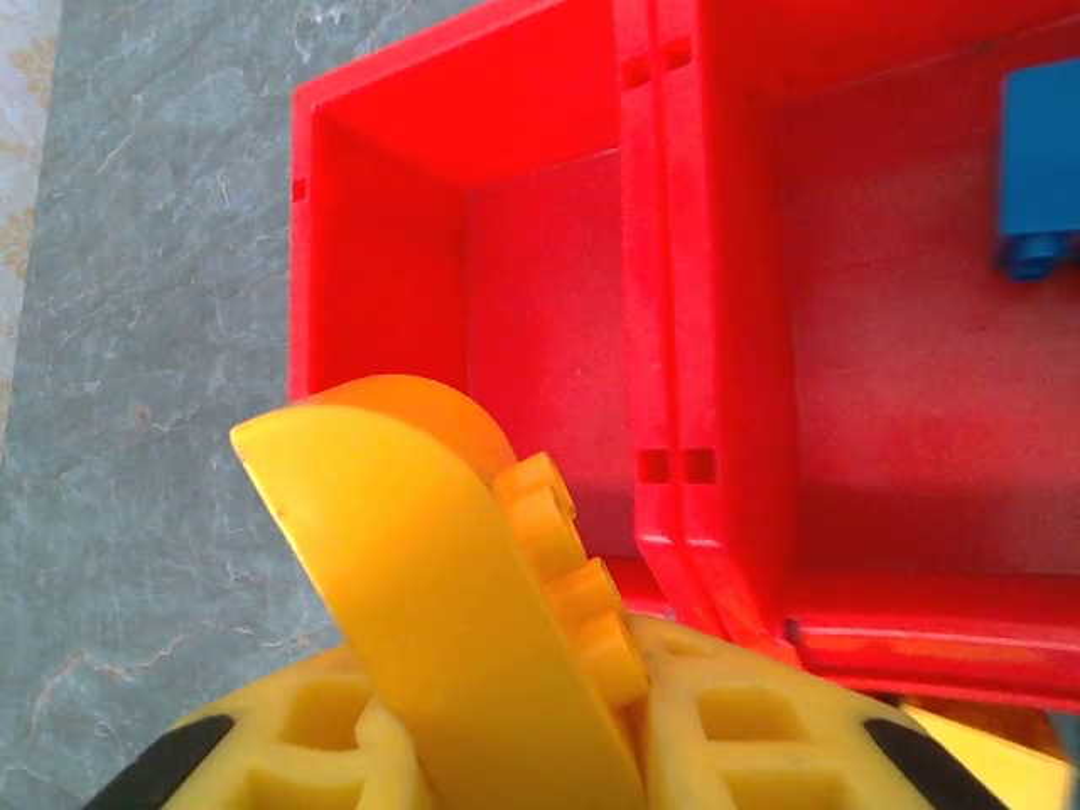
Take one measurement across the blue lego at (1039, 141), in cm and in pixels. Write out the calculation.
Real size: about 4.8 cm
Edge pixels: (1039, 66), (1039, 277)
Apparent size = 277 - 66 = 211 px
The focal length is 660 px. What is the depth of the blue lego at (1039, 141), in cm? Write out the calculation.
Depth = focal length * real size / apparent size = 660 * 4.8 / 211 = 15.0 cm
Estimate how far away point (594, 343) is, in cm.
23.3
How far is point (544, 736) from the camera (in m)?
0.063
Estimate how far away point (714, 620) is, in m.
0.146
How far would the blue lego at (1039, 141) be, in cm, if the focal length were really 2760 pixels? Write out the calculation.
Depth = focal length * real size / apparent size = 2760 * 4.8 / 211 = 62.8 cm
